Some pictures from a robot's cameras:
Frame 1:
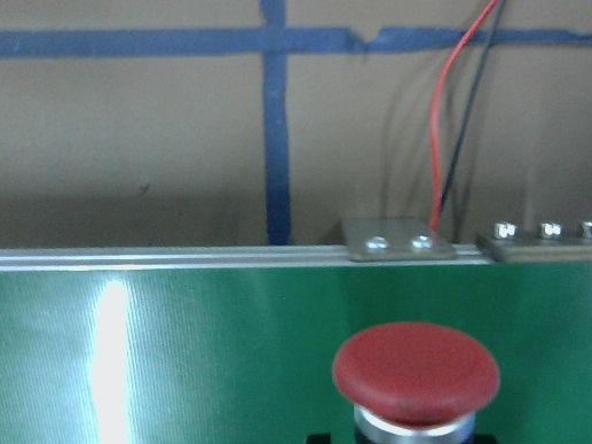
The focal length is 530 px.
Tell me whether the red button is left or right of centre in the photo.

right

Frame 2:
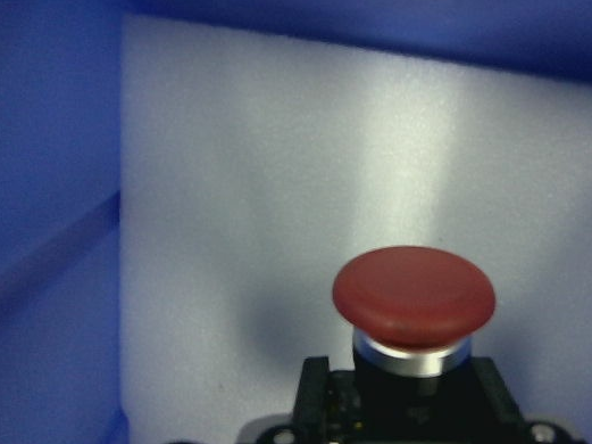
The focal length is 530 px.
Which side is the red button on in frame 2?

right

